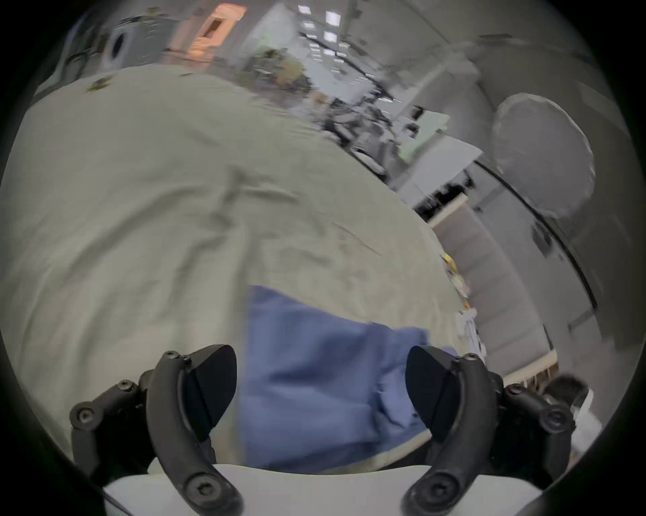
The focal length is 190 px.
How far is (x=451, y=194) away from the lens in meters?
3.569

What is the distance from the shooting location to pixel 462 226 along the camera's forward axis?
1061 mm

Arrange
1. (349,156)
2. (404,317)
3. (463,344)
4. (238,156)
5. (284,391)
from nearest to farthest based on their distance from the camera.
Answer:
(284,391)
(238,156)
(404,317)
(463,344)
(349,156)

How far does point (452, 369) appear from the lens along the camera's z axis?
0.055 m

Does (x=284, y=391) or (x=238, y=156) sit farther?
(x=238, y=156)

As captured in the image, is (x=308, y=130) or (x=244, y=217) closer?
(x=244, y=217)

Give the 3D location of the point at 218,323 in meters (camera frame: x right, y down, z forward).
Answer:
(-0.080, 0.050, 0.128)

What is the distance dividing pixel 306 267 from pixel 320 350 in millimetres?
100

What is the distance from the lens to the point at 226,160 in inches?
9.62

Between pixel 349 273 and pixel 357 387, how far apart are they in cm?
15.6

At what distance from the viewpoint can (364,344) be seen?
0.200 m

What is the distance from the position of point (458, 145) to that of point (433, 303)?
11.243 ft

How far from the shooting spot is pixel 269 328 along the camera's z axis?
0.487 feet

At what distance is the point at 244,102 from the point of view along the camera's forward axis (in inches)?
18.55

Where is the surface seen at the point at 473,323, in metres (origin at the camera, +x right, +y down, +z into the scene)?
(0.706, 0.302, 0.689)

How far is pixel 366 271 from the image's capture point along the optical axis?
312 mm

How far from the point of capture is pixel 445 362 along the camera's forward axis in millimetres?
62

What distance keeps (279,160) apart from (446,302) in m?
0.636

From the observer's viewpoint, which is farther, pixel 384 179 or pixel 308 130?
pixel 384 179

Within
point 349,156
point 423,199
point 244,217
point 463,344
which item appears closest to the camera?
point 244,217

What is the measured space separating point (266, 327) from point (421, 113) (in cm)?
335.2

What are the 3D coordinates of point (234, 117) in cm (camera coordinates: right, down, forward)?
(-22.0, -35.2, 35.6)

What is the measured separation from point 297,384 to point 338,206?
33.6 cm
